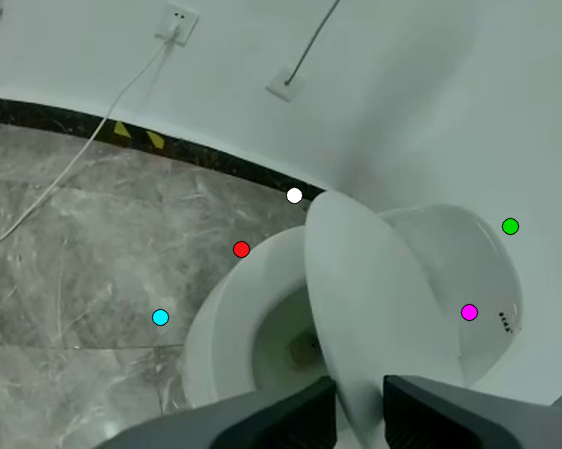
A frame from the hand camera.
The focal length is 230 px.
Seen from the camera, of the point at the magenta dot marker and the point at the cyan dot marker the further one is the point at the cyan dot marker.
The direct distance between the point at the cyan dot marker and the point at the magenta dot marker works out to 74 cm.
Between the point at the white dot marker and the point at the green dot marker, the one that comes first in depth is the point at the green dot marker.
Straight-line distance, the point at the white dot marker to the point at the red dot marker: 42 cm.
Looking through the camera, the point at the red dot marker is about 80 cm away.
